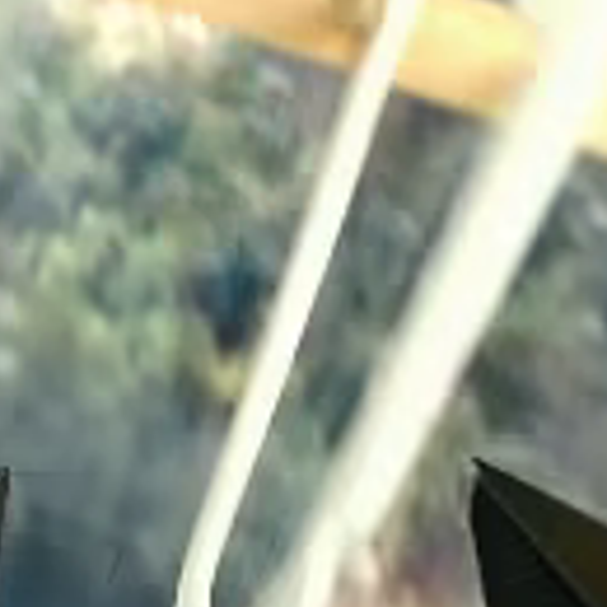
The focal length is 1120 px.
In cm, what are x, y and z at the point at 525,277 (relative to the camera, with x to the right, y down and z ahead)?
(4.7, -0.5, 24.4)

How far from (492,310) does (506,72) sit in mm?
50

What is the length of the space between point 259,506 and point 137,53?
106 millimetres

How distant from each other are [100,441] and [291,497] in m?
0.046

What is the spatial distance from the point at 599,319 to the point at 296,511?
0.256ft

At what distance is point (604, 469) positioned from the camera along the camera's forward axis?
0.246 meters

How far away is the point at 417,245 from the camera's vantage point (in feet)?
0.808

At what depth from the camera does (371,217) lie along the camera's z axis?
24.7 cm

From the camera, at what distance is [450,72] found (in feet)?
0.791

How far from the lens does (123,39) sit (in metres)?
0.249

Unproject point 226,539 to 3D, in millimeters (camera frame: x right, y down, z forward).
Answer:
(-18, 54, 257)

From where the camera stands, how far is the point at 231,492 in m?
0.256

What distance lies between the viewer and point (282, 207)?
24.9 cm

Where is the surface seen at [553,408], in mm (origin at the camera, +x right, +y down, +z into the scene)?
(53, 23, 246)

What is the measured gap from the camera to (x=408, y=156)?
245mm

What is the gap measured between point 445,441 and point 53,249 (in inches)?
3.88

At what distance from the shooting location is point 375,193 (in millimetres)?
246

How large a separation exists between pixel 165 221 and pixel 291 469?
0.206ft
